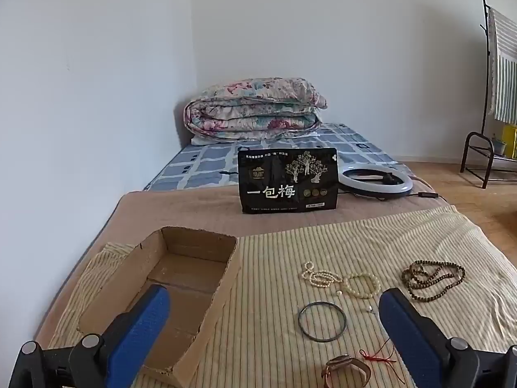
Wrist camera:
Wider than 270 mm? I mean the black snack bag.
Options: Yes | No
No
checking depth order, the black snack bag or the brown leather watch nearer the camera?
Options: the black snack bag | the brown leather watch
the brown leather watch
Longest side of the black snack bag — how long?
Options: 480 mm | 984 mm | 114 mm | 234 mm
234 mm
